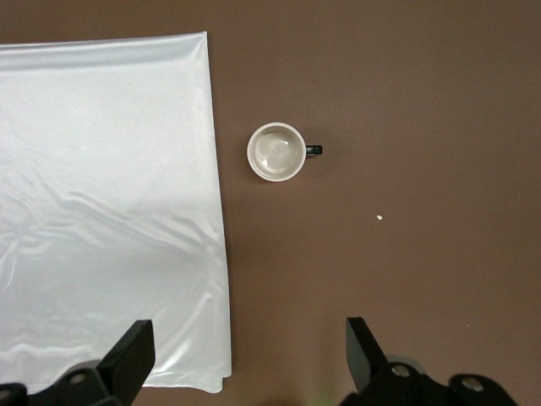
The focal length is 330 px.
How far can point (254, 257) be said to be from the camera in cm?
64.6

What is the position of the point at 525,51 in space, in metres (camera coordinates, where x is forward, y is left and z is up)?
(0.572, -0.445, 0.270)

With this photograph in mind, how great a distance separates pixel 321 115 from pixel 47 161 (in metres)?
0.526

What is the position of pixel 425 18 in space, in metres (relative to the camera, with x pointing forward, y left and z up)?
(0.567, -0.268, 0.326)

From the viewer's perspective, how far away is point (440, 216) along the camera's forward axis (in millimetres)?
624

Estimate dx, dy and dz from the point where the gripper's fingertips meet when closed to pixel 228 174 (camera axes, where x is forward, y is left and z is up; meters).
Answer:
(0.456, 0.072, 0.116)

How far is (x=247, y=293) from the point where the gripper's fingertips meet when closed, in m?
0.510

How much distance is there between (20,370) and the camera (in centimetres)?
69.7

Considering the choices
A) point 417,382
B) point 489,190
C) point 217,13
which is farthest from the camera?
point 489,190

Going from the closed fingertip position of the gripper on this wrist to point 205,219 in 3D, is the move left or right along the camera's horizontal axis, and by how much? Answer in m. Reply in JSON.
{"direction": "left", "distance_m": 0.118}

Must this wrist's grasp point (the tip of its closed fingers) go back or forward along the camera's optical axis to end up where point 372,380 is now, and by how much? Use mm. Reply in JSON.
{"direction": "back", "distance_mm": 58}

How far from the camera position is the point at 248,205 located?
2.063ft

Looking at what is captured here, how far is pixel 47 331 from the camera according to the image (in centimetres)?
68.0

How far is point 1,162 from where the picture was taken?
0.622 metres

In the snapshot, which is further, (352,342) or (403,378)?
(352,342)

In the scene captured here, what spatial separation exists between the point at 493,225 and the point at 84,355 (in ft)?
2.861

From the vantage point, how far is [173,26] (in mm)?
577

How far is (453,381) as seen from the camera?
9.7 cm

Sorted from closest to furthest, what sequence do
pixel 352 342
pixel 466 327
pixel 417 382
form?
1. pixel 417 382
2. pixel 352 342
3. pixel 466 327

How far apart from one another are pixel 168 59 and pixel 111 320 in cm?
52.9

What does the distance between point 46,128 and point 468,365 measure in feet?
3.167

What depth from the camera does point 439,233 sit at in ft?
2.066

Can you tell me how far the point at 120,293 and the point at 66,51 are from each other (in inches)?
18.44

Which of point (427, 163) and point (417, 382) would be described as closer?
point (417, 382)

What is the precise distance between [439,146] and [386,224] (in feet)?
0.569

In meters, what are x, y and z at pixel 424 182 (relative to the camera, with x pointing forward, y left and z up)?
(0.614, -0.287, 0.042)

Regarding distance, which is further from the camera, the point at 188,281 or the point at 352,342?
the point at 188,281
